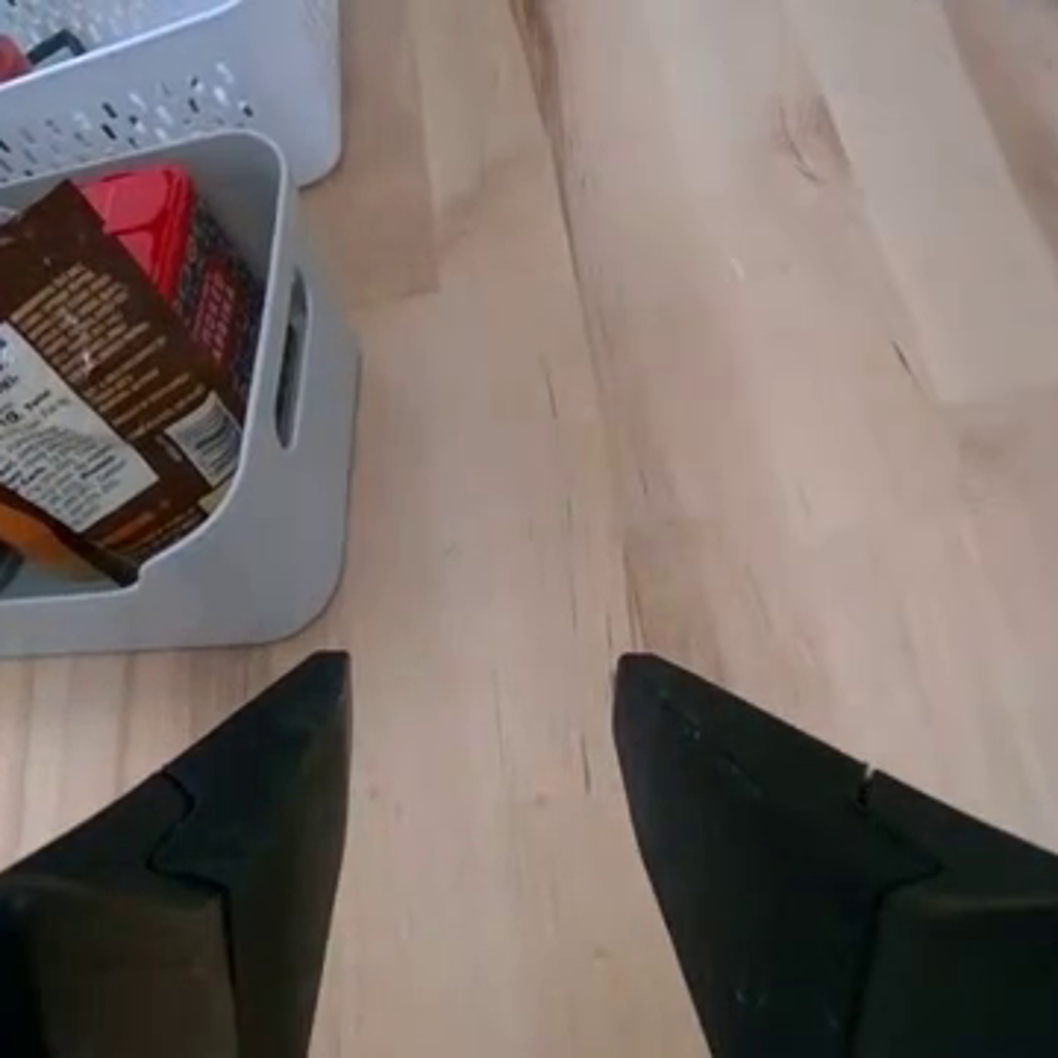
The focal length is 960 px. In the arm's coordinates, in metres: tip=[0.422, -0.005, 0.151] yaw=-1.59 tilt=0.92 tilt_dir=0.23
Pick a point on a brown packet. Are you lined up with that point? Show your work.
Brown packet: pixel (27, 371)
Spot straight below the gripper: (637, 913)
Error right in the picture: about -0.125 m
Error up in the picture: about 0.119 m
Picture right, in the arm's axes = (cos(yaw), sin(yaw)) = (cos(-1.59), sin(-1.59)) = (-0.019, -1.000)
Picture up, in the arm's axes = (-sin(yaw), cos(yaw)) = (1.000, -0.019)
Move = error right * picture right + error up * picture up = -0.125 * (-0.019, -1.000) + 0.119 * (1.000, -0.019) = (0.121, 0.123) m
Goal = tip + move = (0.422, -0.005) + (0.121, 0.123) = (0.543, 0.118) m
Length of the move = sqrt(0.121^2 + 0.123^2) = 0.173 m
Lined up (within 0.02 m)? 0.173 >= 0.02, so no
